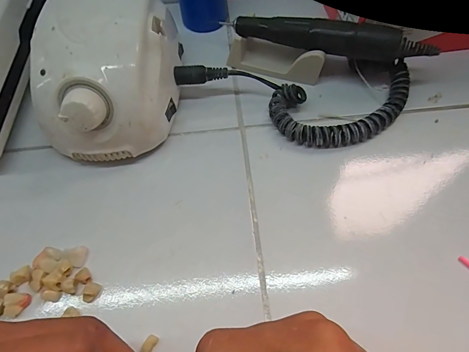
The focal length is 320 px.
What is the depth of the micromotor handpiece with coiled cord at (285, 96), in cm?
27.8
